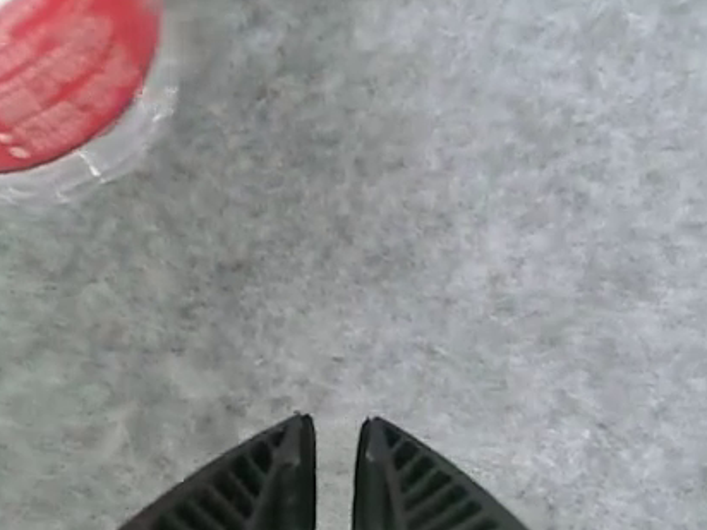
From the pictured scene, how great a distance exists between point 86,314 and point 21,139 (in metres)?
0.06

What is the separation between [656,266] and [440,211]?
57 millimetres

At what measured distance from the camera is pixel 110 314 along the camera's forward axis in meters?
0.18

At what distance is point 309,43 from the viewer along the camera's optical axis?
0.633 ft

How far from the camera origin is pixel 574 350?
0.19 meters

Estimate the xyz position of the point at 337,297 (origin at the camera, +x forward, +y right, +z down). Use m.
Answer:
(0.187, -0.004, 0.008)

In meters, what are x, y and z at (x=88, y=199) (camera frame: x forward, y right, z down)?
(0.185, -0.062, -0.015)

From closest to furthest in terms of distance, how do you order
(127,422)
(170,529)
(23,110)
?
(170,529), (23,110), (127,422)

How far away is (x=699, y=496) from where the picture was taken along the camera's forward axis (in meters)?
0.19

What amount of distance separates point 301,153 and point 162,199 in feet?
0.12

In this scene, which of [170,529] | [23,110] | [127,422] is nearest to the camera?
[170,529]

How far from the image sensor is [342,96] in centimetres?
19.2

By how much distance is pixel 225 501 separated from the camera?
10.7 cm

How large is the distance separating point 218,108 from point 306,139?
0.072ft

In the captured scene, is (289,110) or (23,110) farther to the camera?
(289,110)

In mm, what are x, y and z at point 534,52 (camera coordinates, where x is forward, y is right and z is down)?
(197, 45, -53)

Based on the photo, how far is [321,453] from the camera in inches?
7.18

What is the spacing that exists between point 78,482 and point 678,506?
0.476ft

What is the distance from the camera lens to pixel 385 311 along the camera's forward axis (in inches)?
7.38

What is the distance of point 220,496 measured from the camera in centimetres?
10.7

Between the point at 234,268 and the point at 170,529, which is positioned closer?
the point at 170,529

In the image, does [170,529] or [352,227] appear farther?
[352,227]

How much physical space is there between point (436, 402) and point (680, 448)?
6.3 centimetres
